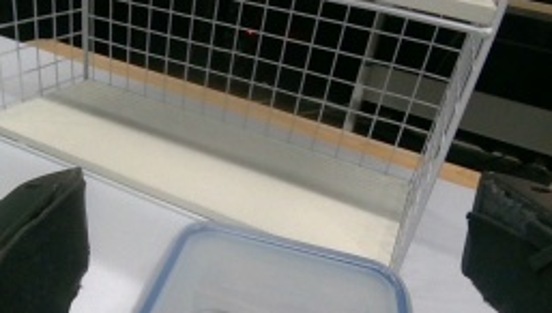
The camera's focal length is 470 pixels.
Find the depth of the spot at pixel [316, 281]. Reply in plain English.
Its depth is about 0.237 metres.
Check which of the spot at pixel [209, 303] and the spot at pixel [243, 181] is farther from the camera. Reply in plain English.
The spot at pixel [243, 181] is further.
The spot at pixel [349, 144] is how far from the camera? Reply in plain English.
Looks like 0.551 metres.
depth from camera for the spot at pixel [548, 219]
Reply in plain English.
About 0.079 metres.
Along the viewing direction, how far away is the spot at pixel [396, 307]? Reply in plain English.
It's about 0.231 metres away.
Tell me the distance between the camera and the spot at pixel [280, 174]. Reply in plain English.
I'd say 0.438 metres.
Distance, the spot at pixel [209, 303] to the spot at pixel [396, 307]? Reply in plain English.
That's roughly 0.091 metres.
